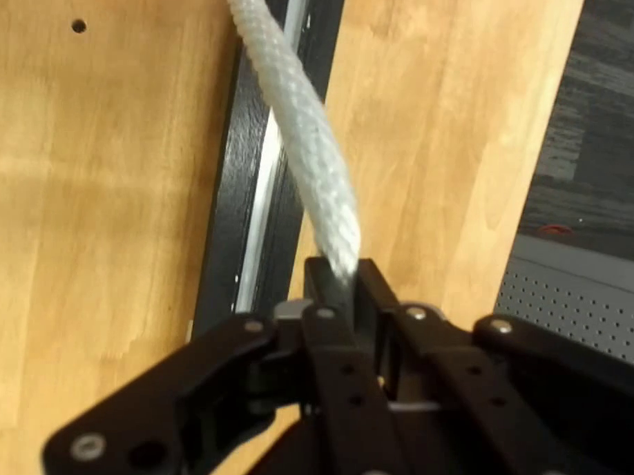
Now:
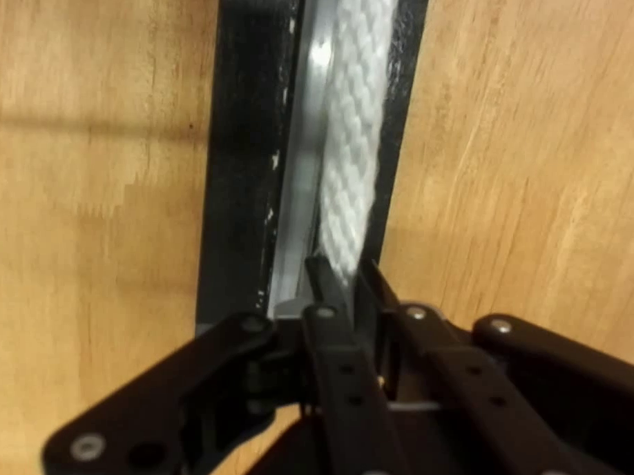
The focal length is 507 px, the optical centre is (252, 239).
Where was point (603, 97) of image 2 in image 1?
hidden
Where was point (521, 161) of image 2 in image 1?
hidden
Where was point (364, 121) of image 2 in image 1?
hidden
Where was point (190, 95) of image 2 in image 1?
[171, 292]
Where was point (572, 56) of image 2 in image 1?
hidden
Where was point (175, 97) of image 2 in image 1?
[162, 293]
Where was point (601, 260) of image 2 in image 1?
hidden
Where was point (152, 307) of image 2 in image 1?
hidden
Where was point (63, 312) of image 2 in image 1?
hidden
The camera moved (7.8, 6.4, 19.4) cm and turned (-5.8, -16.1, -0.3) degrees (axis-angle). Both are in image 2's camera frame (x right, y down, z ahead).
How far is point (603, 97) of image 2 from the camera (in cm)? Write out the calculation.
Same point in image 1: hidden, so can't triangulate
Depth: about 23.7 cm
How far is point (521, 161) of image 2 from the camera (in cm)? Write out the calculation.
Same point in image 1: hidden, so can't triangulate
Depth: about 24.4 cm
